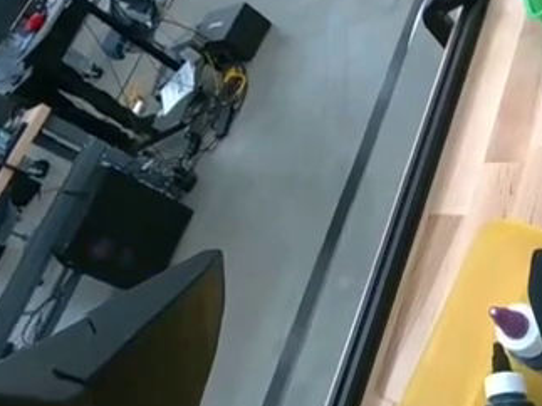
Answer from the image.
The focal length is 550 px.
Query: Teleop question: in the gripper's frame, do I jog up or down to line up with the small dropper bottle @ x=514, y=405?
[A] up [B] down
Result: [B] down
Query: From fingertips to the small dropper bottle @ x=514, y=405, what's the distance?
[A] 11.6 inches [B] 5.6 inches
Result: [A] 11.6 inches
